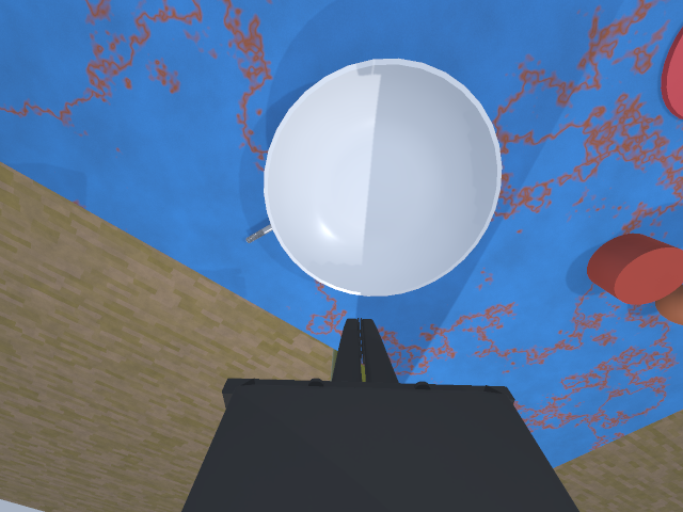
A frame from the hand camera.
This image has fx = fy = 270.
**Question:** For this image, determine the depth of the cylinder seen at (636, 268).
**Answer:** 226 mm

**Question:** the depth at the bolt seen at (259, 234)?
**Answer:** 246 mm

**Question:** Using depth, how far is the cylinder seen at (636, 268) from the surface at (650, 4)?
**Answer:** 189 mm

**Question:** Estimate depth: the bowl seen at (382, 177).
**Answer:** 225 mm

